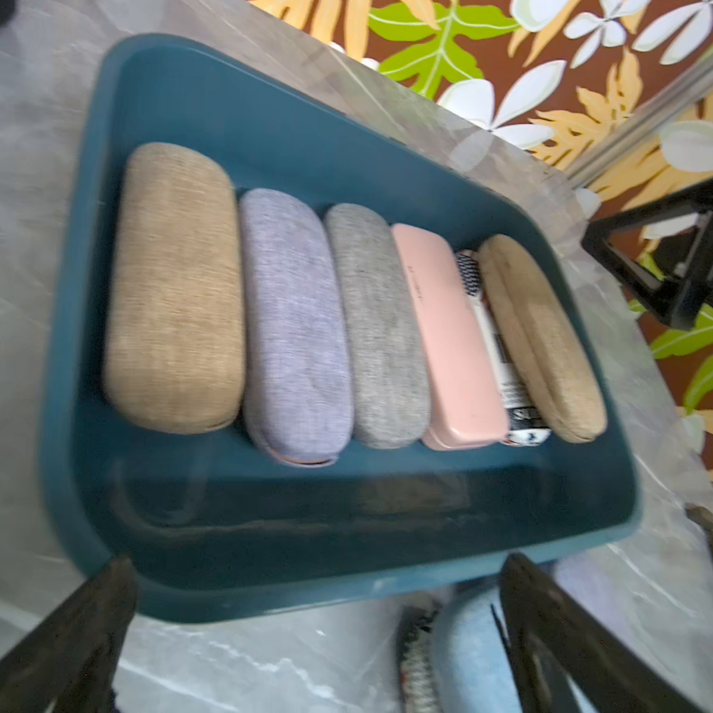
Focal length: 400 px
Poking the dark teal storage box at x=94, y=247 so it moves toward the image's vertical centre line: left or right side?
left

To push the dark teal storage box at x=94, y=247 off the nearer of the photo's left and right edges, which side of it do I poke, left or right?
right

